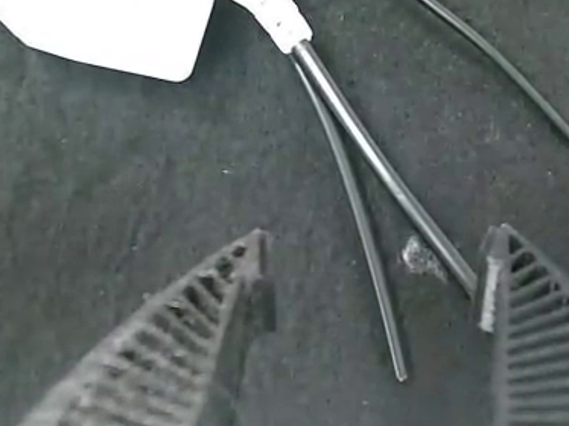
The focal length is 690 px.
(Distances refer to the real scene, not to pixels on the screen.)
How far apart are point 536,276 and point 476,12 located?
10.1 cm

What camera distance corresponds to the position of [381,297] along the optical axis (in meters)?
0.173

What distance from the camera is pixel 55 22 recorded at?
0.175 metres

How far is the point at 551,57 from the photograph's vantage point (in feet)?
0.613

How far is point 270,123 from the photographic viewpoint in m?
0.185

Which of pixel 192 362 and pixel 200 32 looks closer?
pixel 192 362

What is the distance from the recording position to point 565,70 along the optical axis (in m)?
0.186

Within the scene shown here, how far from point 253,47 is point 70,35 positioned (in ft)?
0.154

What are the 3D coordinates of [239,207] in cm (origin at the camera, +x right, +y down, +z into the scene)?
(-1.2, -0.1, 18.1)

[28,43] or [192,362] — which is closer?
[192,362]

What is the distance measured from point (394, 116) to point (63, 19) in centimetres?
8.8

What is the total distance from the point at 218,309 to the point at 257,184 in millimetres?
75

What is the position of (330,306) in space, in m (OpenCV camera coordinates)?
(0.012, 0.024, 0.175)

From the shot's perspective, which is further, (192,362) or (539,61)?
(539,61)

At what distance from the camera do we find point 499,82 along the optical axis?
0.186 metres

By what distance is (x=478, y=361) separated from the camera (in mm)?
171

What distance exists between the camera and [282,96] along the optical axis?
0.187 m

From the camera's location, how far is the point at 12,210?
0.600 feet

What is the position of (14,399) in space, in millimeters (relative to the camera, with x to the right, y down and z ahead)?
(-64, 44, 174)

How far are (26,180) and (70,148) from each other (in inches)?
0.53

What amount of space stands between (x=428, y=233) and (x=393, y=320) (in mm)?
24
